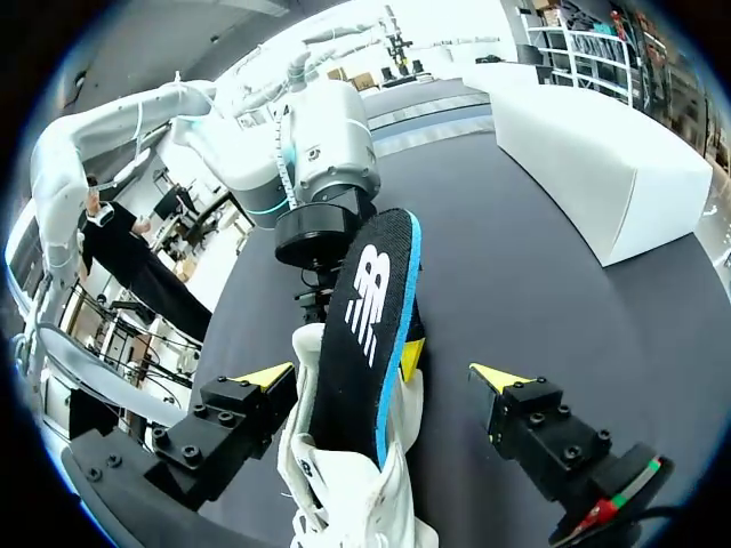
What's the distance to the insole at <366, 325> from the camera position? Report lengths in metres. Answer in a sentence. The insole at <366, 325> is at a depth of 0.115 m.
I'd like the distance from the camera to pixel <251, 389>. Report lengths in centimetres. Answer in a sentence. In this image, the depth of pixel <251, 389> is roughly 6.9 cm.
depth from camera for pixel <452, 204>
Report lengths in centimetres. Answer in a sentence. Pixel <452, 204> is at a depth of 35.3 cm.
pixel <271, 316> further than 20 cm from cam yep
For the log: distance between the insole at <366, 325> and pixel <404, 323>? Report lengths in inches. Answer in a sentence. The actual distance between the insole at <366, 325> and pixel <404, 323> is close to 0.9 in.
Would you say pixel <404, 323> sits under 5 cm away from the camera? nope
